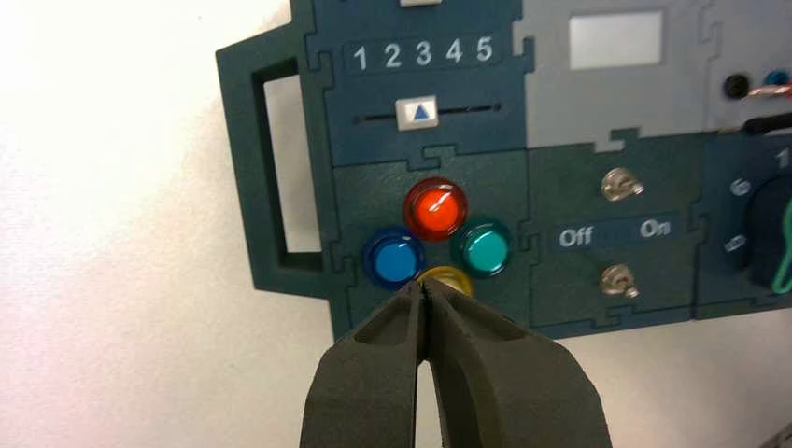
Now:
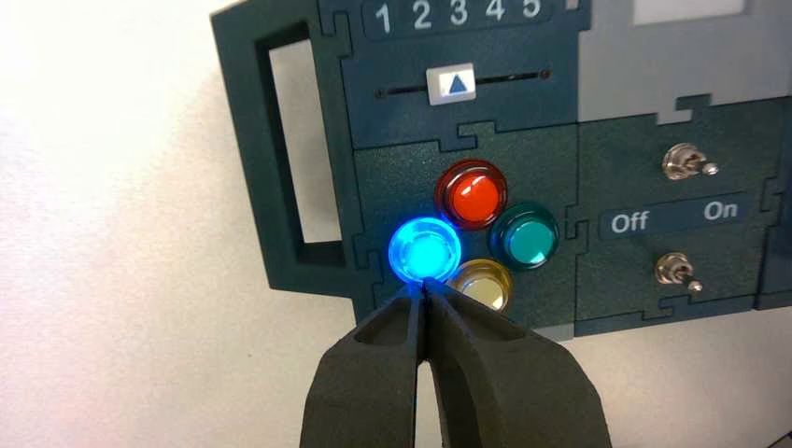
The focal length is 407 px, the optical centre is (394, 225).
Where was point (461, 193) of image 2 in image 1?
[426, 207]
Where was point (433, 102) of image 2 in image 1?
[401, 127]
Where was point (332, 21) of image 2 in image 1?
[318, 59]
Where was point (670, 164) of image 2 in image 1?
[607, 187]
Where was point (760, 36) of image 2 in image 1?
[675, 83]
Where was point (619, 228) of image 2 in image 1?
[567, 242]
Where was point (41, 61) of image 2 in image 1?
[61, 87]
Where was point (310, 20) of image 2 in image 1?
[299, 57]
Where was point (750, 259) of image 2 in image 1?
[684, 272]
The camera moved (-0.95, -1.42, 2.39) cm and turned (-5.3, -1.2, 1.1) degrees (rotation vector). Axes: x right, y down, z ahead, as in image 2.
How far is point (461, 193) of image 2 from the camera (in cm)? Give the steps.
In image 1: (426, 207)
Lens distortion: small
With the camera's turn undone = (426, 207) rotated by (5.3, 1.2, -1.1) degrees = (434, 168)
Shift in x = 434 − 461 = -27 px
Pixels from centre = 434 − 394 = 40 px
Depth = (focal length × move right − pixels from centre × move ahead) / shift = (407 × (-0.95) − 40 × 2.39) / (-27) = (-386.65 − 95.6) / (-27) = -482.25 / (-27) = 17.9 cm
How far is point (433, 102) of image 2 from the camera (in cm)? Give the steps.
In image 1: (401, 127)
Lens distortion: small
With the camera's turn undone = (401, 127) rotated by (5.3, 1.2, -1.1) degrees = (408, 86)
Shift in x = 408 − 433 = -25 px
Pixels from centre = 408 − 394 = 14 px
Depth = (focal length × move right − pixels from centre × move ahead) / shift = (407 × (-0.95) − 14 × 2.39) / (-25) = (-386.65 − 33.46) / (-25) = -420.11 / (-25) = 16.8 cm
